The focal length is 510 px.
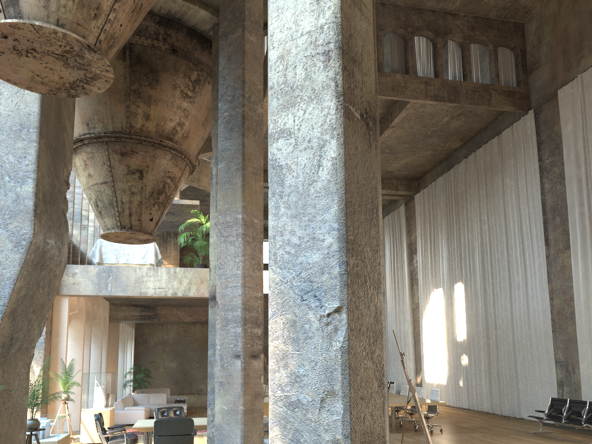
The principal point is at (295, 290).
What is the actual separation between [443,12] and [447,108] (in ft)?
8.58

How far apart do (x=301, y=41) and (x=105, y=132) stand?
19.4 ft

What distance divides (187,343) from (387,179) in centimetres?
1391

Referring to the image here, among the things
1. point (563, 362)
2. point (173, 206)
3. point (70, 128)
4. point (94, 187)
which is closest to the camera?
point (70, 128)

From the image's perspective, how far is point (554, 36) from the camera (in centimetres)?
1369

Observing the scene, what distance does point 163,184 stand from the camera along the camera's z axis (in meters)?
7.58

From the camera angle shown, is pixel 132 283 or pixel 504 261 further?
pixel 504 261

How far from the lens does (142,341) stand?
89.5 feet

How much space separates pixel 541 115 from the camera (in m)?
14.1

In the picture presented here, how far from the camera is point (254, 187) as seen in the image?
4.75 m

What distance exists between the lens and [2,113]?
4795 mm

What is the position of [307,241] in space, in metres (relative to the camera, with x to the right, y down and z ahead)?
(0.04, -0.17, 1.79)

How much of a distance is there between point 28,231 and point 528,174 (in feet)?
44.4

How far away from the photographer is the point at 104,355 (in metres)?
17.3

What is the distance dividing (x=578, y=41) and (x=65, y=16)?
13813 mm

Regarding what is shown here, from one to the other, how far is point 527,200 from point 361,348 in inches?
566

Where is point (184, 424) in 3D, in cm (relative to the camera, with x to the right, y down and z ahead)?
(-177, 212, 806)

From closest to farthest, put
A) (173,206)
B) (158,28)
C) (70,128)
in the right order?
(70,128) → (158,28) → (173,206)

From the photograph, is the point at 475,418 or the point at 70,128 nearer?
the point at 70,128

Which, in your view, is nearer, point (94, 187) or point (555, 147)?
point (94, 187)

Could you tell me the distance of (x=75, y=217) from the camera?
45.8ft

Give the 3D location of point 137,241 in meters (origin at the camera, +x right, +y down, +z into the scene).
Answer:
(-2.49, -0.78, 8.01)

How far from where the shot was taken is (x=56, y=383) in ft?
37.8
